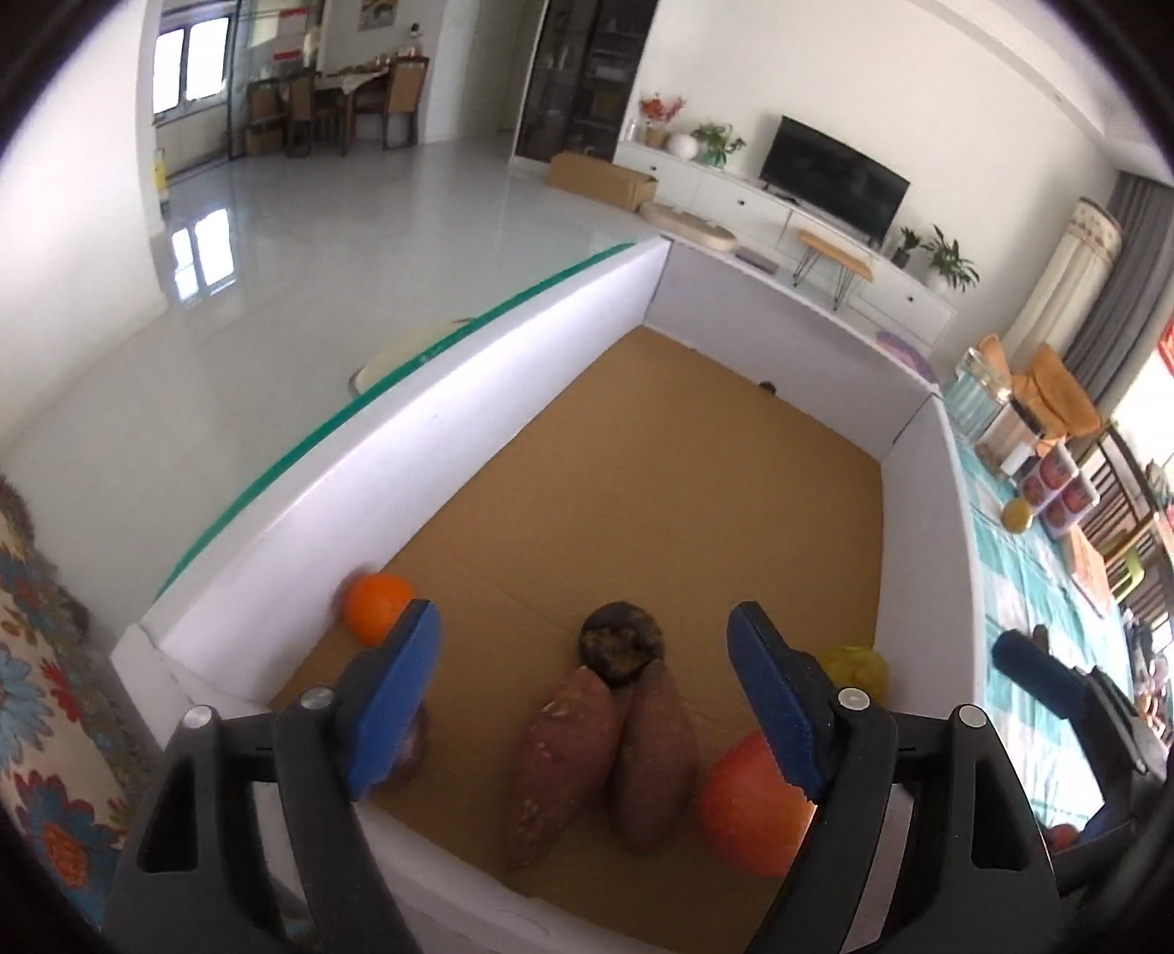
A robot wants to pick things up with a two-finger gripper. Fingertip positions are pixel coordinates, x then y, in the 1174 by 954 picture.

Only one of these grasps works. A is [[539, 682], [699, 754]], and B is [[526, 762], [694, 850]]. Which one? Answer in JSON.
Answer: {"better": "A", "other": "finger_hits_object"}

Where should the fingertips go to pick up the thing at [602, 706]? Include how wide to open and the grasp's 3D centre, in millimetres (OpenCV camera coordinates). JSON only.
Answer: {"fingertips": [[536, 685], [702, 768]], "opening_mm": 89, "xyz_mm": [18, 112, 184]}

